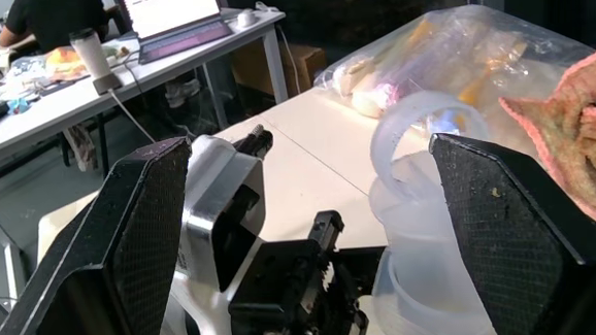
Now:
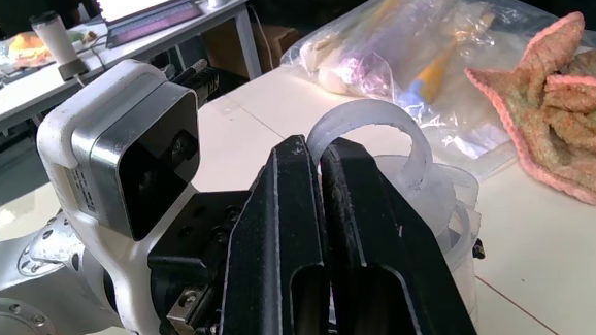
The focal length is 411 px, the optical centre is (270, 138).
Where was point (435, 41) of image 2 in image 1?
[469, 69]
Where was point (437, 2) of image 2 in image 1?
[470, 31]
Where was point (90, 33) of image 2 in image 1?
[123, 49]
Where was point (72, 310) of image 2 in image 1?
hidden
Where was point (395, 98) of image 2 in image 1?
[429, 124]
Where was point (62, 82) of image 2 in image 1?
[96, 96]
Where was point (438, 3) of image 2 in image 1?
[471, 32]
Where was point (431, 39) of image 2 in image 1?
[464, 67]
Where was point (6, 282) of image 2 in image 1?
hidden
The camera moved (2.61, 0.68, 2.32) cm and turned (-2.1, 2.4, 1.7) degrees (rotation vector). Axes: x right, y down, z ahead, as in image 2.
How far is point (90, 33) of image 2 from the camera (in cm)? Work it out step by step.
In image 1: (123, 49)
Lens distortion: small
With the camera's turn undone = (123, 49) rotated by (2.1, -2.4, -1.7) degrees = (99, 36)
Parallax in x = 99 - 90 = 9 px, too small to triangulate
Depth ≈ 152.5 cm
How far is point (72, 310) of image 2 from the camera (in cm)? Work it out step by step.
In image 1: hidden, so can't triangulate
Depth ≈ 18.7 cm
